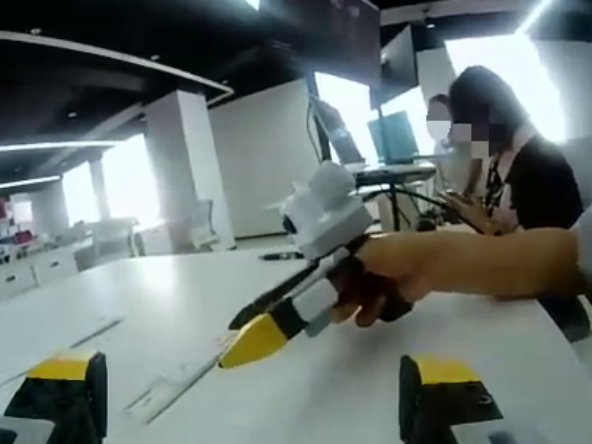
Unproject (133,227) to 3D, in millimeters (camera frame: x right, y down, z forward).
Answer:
(-1535, 49, 2634)

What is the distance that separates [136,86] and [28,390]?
4.47 m

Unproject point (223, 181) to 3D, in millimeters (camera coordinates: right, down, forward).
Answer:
(-1177, -672, 4912)

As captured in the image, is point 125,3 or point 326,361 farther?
point 125,3

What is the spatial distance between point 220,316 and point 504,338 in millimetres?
351

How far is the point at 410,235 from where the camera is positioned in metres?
0.28

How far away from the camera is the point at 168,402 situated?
0.710 feet

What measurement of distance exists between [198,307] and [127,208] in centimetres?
511.5

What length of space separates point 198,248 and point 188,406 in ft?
9.99

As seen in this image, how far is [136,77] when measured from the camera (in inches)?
129.92

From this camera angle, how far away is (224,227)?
4487mm

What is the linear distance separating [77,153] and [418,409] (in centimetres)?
629.8

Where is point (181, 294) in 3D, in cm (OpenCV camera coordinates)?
(-20.6, 13.2, 52.0)

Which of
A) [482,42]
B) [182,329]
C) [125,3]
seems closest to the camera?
[182,329]

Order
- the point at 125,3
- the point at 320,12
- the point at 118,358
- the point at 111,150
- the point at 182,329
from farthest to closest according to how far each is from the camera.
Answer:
the point at 111,150 → the point at 125,3 → the point at 320,12 → the point at 182,329 → the point at 118,358

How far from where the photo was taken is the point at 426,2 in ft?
10.29

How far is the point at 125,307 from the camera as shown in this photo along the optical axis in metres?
0.47

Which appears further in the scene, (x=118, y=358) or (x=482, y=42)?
(x=482, y=42)

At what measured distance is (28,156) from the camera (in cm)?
379.2

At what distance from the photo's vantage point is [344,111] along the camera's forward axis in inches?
42.38

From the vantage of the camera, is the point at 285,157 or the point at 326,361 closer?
the point at 326,361

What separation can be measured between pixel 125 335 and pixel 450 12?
4.86 m

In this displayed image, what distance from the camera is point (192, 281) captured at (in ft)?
1.96
